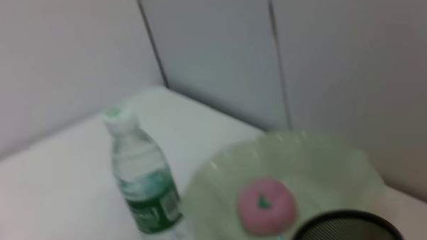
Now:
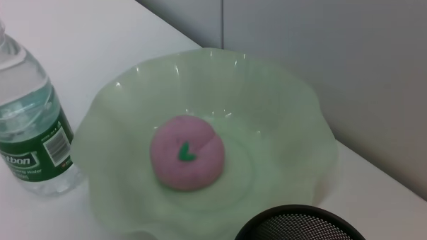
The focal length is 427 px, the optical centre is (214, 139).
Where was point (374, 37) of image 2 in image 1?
[394, 97]
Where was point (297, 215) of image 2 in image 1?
[342, 219]
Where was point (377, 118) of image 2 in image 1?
[417, 162]
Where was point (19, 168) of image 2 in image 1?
[143, 221]
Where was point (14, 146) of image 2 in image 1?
[140, 203]
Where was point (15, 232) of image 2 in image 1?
out of view
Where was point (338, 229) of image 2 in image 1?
[375, 225]
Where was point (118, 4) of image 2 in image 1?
[209, 116]
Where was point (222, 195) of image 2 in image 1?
hidden
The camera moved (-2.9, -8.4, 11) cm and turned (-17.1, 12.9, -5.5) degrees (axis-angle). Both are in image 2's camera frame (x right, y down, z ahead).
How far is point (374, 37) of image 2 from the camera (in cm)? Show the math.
Match in image 1: (394, 97)
Lens distortion: small
Corrected for the turn = (394, 97) rotated by (17.1, -12.9, 5.5) degrees = (306, -19)
Disparity in x = 306 - 374 = -68 px
Pixels from centre = 306 - 214 = 92 px
Depth = (focal length * move right - pixels from centre * move ahead) / disparity = (427 * (-2.9) - 92 * 11) / (-68) = (-1238.3 - 1012) / (-68) = -2250.3 / (-68) = 33.1 cm
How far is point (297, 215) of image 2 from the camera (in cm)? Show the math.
Match in image 1: (342, 219)
Lens distortion: small
Corrected for the turn = (342, 219) rotated by (17.1, -12.9, 5.5) degrees = (239, 96)
Disparity in y = 96 - 215 = -119 px
Pixels from centre = 96 - 139 = -43 px
Depth = (focal length * move down - pixels from centre * move ahead) / disparity = (427 * (-8.4) - (-43) * 11) / (-119) = (-3586.8 - (-473)) / (-119) = -3113.8 / (-119) = 26.2 cm
